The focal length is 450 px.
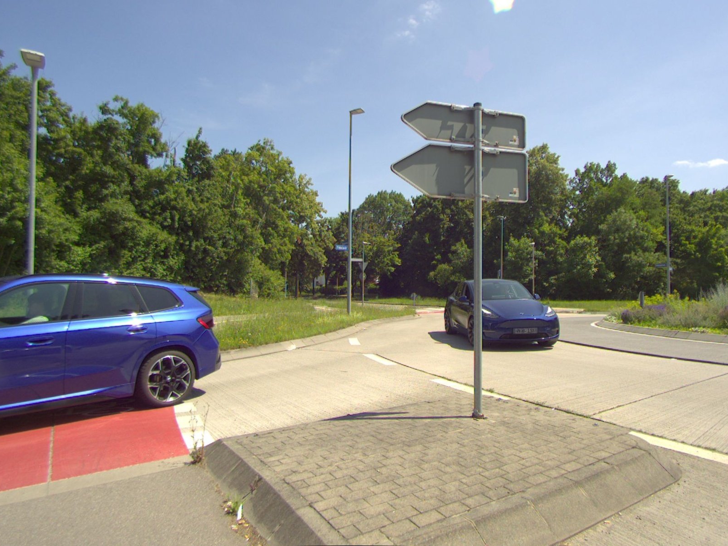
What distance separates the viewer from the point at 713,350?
907 centimetres

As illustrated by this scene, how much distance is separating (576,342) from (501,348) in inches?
81.0

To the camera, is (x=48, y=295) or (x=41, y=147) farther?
(x=41, y=147)

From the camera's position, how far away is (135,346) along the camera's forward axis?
5253mm

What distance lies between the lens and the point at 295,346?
10601 millimetres

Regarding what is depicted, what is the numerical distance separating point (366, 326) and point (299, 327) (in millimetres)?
3138

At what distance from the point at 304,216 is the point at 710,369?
147 ft

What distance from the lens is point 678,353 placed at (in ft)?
28.5

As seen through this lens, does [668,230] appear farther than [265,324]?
Yes

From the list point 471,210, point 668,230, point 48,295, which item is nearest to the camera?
point 471,210

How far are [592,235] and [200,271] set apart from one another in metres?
42.3

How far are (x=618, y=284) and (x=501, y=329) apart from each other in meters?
50.8

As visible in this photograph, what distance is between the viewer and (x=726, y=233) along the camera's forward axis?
171 feet

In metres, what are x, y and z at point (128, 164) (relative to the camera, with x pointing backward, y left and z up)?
(-22.54, 11.94, 5.31)

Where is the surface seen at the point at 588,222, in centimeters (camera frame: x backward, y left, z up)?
(-5150, -2553, 552)

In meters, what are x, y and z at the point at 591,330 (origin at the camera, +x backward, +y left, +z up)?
(-12.72, -6.40, -1.54)

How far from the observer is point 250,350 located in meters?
9.79

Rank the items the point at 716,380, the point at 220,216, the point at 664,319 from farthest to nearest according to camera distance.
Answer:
the point at 220,216
the point at 664,319
the point at 716,380

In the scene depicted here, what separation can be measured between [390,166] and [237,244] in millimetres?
23848

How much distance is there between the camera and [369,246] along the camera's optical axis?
57.6 m

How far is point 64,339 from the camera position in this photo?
4738mm

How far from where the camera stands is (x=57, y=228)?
1742 centimetres

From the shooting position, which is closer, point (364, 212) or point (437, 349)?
point (437, 349)
